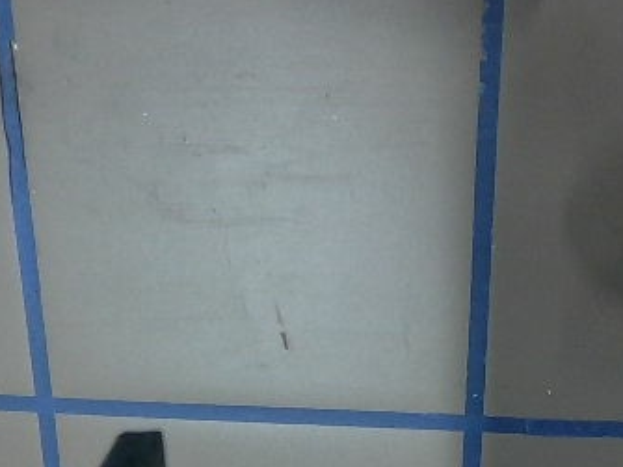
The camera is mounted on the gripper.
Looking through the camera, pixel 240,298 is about 451 mm away.
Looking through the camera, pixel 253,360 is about 457 mm away.
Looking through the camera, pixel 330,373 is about 455 mm away.
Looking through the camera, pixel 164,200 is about 446 mm away.
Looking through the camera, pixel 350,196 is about 434 mm away.
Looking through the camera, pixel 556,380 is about 436 mm away.
